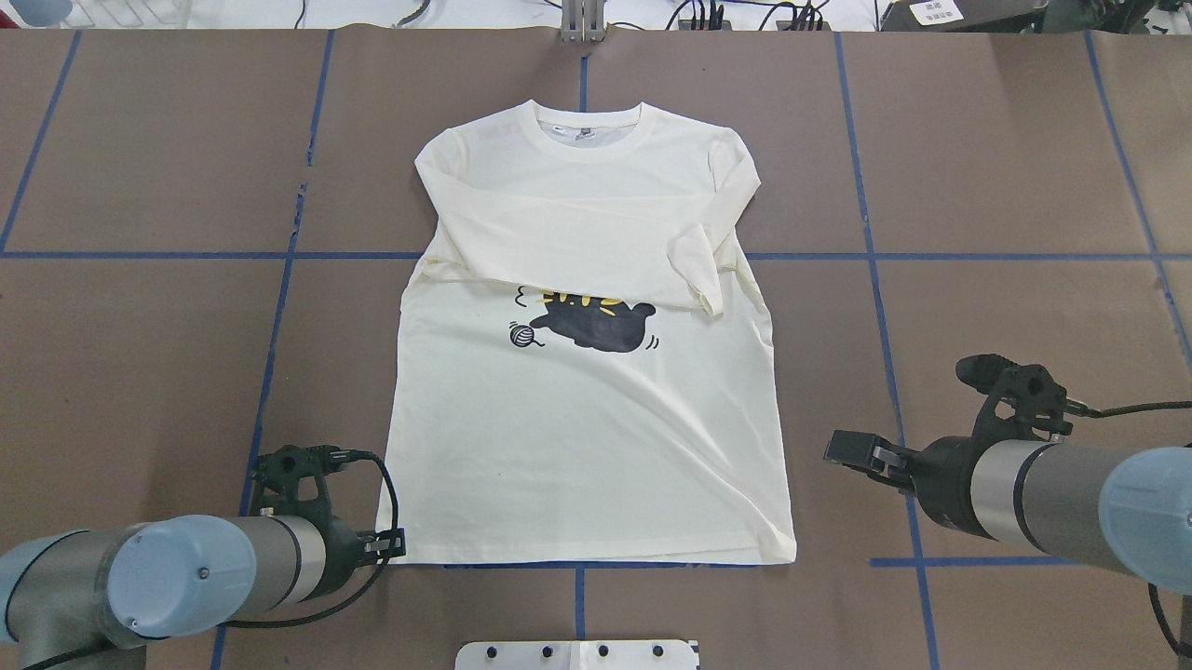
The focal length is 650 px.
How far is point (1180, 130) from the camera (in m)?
0.981
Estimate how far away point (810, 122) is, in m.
0.982
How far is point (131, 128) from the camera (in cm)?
97.1
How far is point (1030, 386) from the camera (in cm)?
49.5
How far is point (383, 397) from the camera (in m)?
0.825
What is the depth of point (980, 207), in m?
0.933
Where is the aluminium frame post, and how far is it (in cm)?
(582, 20), 99.1 cm
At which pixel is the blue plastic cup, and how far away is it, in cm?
(35, 13), 107.9 cm
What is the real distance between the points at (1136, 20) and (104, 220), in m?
1.683
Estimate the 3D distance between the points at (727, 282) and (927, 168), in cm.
36.0
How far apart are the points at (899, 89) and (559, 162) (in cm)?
53.9
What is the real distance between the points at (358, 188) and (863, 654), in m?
0.880
